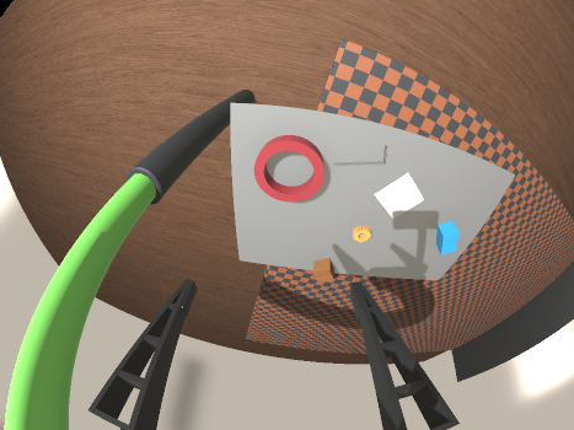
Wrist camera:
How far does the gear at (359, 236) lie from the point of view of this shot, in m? Somewhere near 0.426m.
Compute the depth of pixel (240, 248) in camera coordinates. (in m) 0.496m from the camera.
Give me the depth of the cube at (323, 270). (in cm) 46.5cm or so.
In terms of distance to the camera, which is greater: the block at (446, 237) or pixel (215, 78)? Pixel (215, 78) is the more distant one.
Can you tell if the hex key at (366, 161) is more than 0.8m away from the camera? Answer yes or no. No
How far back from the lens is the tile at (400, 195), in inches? The tile at (400, 195) sits about 14.1in away.
